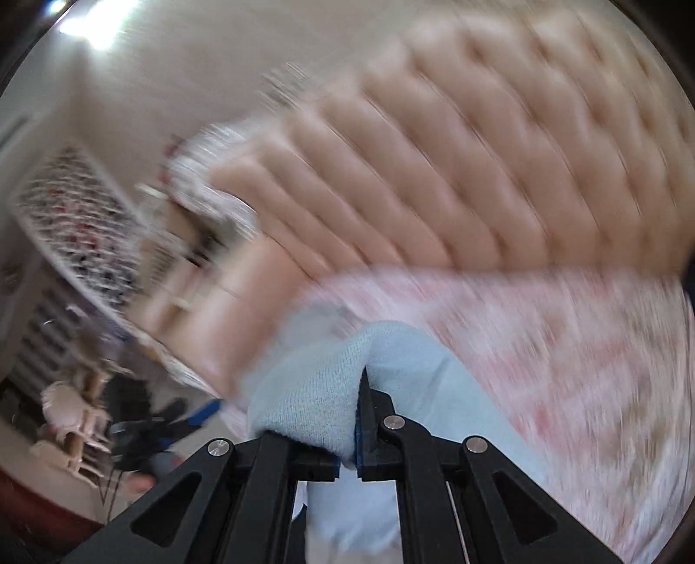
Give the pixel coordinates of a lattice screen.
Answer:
[73,216]

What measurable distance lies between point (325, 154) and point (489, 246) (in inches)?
17.66

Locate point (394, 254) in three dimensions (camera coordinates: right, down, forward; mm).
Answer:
(140, -116, 698)

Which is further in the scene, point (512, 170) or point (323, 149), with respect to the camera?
point (323, 149)

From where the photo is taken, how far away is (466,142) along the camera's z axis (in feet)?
1.345

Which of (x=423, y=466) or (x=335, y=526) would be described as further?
(x=335, y=526)

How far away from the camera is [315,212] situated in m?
0.728

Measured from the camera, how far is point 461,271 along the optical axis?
622mm

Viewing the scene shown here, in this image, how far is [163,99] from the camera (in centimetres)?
77.7

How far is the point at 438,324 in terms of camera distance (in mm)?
543

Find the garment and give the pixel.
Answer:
(321, 382)

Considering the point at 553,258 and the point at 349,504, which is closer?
the point at 349,504

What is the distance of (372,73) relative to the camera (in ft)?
1.407

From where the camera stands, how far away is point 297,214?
0.761m

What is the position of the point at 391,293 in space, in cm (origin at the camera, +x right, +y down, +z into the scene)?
(12.6, -1.2, 67.9)

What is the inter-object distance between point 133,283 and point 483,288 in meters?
2.441

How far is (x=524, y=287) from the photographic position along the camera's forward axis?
505mm

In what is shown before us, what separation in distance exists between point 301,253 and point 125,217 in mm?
2086

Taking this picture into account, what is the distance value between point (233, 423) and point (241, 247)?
571 millimetres
